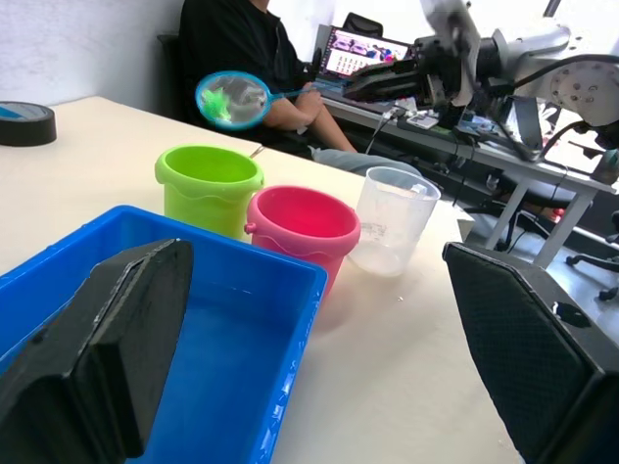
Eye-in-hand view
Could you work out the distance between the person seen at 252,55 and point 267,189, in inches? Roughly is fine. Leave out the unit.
30

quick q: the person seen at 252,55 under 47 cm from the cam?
no

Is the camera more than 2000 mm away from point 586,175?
no

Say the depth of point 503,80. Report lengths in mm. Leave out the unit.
366

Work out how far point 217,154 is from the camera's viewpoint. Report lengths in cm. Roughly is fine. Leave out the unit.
44

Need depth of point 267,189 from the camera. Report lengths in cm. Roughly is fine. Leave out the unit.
37

